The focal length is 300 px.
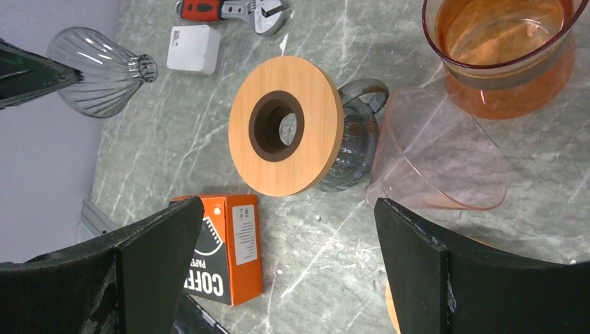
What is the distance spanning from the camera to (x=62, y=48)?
1.080 feet

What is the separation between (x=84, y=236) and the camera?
0.743 metres

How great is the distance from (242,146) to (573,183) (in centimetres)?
27.1

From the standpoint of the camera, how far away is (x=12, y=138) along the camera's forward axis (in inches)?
23.85

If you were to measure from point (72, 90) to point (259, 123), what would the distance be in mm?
233

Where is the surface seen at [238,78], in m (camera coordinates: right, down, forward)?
(-0.091, -0.127, 0.443)

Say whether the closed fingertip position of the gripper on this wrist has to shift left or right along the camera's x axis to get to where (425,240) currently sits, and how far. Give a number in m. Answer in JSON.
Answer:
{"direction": "right", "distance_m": 0.043}

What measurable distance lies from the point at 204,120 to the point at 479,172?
391 mm

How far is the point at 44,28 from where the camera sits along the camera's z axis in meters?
0.595

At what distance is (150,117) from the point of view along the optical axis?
1.912 ft

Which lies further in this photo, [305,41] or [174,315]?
[305,41]

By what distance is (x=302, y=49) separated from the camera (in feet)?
1.239

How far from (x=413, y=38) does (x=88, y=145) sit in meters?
0.754

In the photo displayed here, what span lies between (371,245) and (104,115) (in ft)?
1.148

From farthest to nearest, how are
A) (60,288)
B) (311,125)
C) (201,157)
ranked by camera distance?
1. (201,157)
2. (311,125)
3. (60,288)

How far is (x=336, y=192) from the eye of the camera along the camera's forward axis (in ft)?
1.138

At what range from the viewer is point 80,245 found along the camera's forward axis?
85 mm

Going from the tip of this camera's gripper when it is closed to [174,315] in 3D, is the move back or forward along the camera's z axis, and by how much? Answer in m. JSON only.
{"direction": "back", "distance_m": 0.032}

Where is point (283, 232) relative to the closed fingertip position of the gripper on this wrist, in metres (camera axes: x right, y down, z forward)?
(-0.016, 0.067, 0.240)

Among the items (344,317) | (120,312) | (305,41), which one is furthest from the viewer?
(305,41)

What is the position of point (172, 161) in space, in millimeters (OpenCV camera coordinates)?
(-227, -7, 536)

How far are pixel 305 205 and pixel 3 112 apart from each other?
640 millimetres

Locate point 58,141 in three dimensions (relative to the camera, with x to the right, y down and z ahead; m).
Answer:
(-0.542, -0.054, 0.669)

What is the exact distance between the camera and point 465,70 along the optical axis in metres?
0.168

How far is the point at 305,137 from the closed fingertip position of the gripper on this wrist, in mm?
102

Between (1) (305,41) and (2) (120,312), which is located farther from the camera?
(1) (305,41)

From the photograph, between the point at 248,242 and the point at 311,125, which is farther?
the point at 248,242
